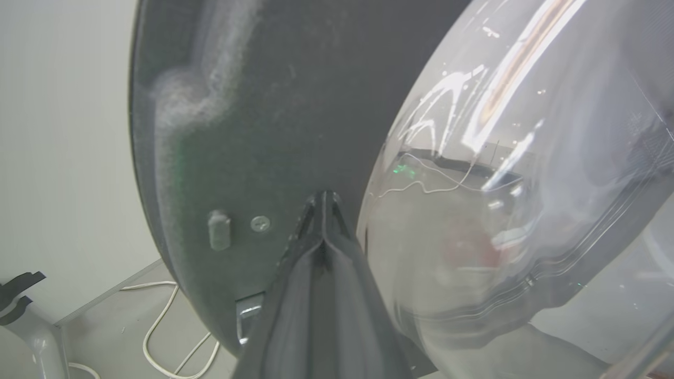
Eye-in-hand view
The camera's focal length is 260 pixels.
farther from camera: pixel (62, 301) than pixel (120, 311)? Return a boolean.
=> False
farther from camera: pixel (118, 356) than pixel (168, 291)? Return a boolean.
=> False
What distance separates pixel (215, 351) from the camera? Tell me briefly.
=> Depth: 573 mm.
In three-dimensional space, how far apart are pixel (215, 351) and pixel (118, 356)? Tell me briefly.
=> The distance is about 238 mm.
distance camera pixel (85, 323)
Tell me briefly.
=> It's 649 mm away.
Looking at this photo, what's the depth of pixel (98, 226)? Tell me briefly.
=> Depth: 613 mm.
